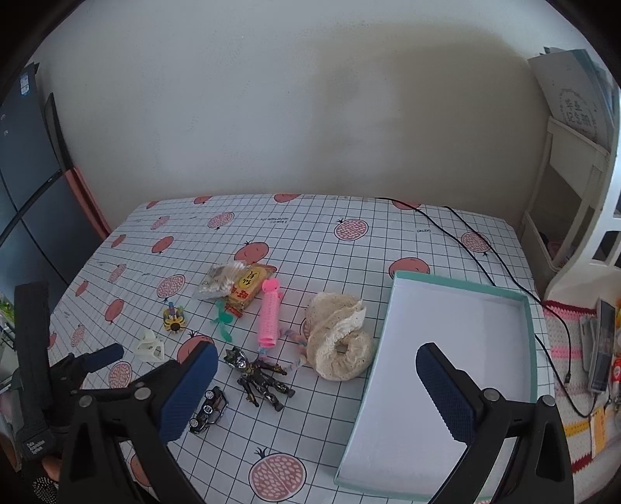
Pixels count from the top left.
**Which of these is closer to the viewer: the point at (450, 422) or the point at (490, 266)?**
point at (450, 422)

**The point at (268, 130) — depth? Answer in meters. Round it. Just the number.**
0.53

**Based on this photo, what's the distance between the point at (268, 130) and the point at (290, 96)? Answer in meters. Round it. Just the number.**
0.12

**which of the point at (339, 325) and the point at (290, 96) does the camera see from farther away**
point at (290, 96)

